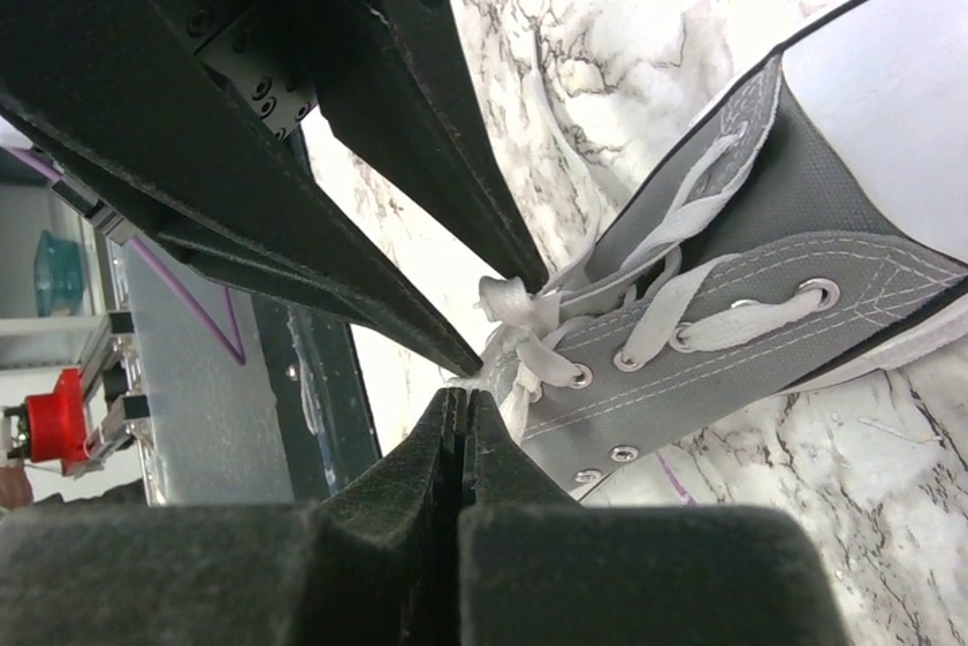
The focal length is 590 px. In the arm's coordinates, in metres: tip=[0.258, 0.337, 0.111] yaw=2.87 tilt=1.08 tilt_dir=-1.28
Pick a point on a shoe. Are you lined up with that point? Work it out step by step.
Shoe: pixel (832, 232)
Spot straight below the gripper: (540, 389)
Gap right in the picture ≈ 0.070 m
Gap up in the picture ≈ 0.040 m
Picture right, in the arm's axes = (cos(yaw), sin(yaw)) = (cos(2.87), sin(2.87)) = (-0.963, 0.268)
Picture up, in the arm's axes = (-sin(yaw), cos(yaw)) = (-0.268, -0.963)
Move = gap right * picture right + gap up * picture up = 0.070 * (-0.963, 0.268) + 0.040 * (-0.268, -0.963) = (-0.078, -0.020) m
Target = tip + move = (0.258, 0.337) + (-0.078, -0.020) = (0.180, 0.317) m
Length of the move = sqrt((-0.078)^2 + (-0.020)^2) = 0.081 m
Lined up (within 0.02 m)? 0.081 >= 0.02, so no
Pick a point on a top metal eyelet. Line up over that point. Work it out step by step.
Top metal eyelet: pixel (824, 285)
Spot straight below the gripper: (540, 389)
Gap right in the picture ≈ 0.068 m
Gap up in the picture ≈ 0.028 m
Picture right, in the arm's axes = (cos(yaw), sin(yaw)) = (cos(2.87), sin(2.87)) = (-0.963, 0.268)
Picture up, in the arm's axes = (-sin(yaw), cos(yaw)) = (-0.268, -0.963)
Move = gap right * picture right + gap up * picture up = 0.068 * (-0.963, 0.268) + 0.028 * (-0.268, -0.963) = (-0.073, -0.009) m
Target = tip + move = (0.258, 0.337) + (-0.073, -0.009) = (0.185, 0.328) m
Length of the move = sqrt((-0.073)^2 + (-0.009)^2) = 0.074 m
Lined up to begin with (within 0.02 m)? 0.074 >= 0.02, so no
